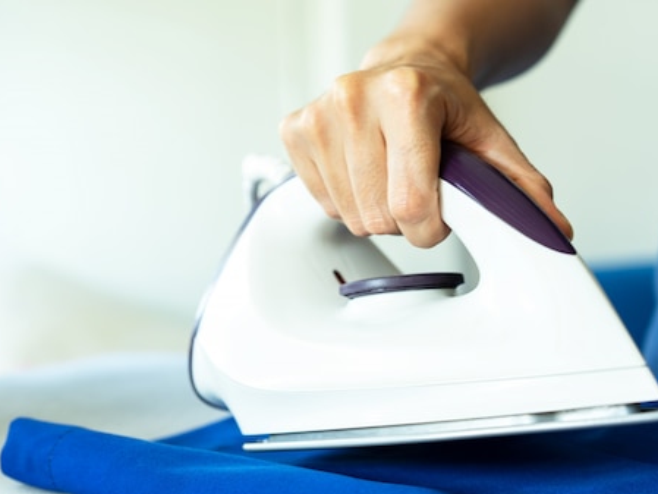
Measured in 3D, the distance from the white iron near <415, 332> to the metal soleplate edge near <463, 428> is 0.061 meters.
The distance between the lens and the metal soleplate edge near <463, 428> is 0.742 meters.
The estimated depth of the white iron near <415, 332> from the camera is 0.776 meters.
